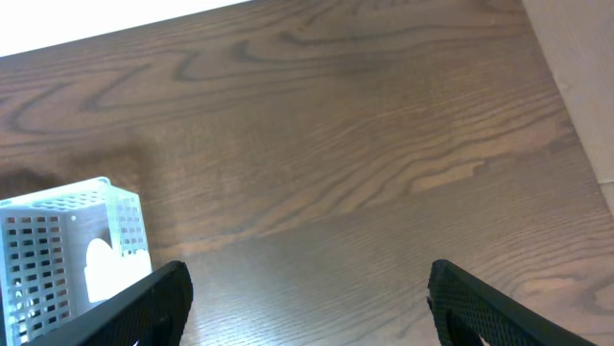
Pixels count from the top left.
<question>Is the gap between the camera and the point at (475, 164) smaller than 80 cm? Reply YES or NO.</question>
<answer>YES</answer>
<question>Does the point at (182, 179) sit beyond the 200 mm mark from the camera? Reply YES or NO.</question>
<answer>YES</answer>
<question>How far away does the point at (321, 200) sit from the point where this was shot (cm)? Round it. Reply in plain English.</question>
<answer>The camera is separated from the point at (321, 200) by 44 cm.</answer>
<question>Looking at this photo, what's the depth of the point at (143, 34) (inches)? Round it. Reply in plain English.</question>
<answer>The estimated depth of the point at (143, 34) from the camera is 18 in.</answer>
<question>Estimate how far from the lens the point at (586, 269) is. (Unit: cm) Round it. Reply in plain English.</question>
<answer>The point at (586, 269) has a depth from the camera of 43 cm.</answer>
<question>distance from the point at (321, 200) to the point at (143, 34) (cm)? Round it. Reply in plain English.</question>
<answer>The actual distance between the point at (321, 200) and the point at (143, 34) is close to 37 cm.</answer>
